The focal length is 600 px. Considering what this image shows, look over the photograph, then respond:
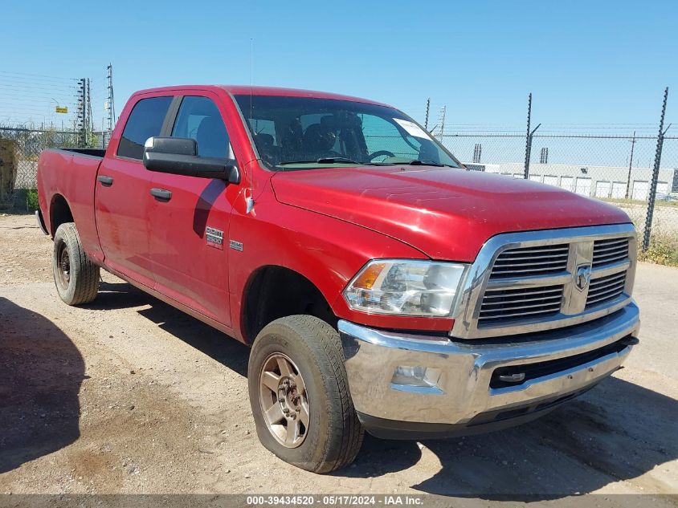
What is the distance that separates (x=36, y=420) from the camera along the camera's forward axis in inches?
139

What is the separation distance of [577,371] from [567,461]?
0.78 metres

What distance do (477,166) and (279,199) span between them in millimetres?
6613

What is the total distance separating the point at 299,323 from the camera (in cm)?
295

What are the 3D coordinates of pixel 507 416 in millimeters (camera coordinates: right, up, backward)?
(758, -731, -2706)

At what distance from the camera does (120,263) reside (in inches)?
190

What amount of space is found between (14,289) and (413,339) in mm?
5650

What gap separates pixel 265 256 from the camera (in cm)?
311

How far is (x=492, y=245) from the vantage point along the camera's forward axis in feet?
8.19

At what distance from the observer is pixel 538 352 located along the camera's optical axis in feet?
8.56

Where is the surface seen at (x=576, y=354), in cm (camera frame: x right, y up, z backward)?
(110, -47, -278)

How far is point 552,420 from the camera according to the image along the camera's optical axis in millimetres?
3823

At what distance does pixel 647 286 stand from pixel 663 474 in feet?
17.2

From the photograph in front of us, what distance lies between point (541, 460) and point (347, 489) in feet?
3.74

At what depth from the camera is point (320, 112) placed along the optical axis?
4027 millimetres

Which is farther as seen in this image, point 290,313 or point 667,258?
point 667,258

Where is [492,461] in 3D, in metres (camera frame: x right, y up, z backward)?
(0.84, -1.13, -3.28)

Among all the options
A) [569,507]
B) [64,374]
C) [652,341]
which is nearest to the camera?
[569,507]

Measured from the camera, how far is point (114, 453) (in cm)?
320

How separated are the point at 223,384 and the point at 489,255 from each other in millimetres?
2413

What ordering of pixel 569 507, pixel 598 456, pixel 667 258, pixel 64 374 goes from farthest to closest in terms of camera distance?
pixel 667 258
pixel 64 374
pixel 598 456
pixel 569 507

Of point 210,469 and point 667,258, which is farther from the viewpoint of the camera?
point 667,258

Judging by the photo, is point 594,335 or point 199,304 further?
point 199,304
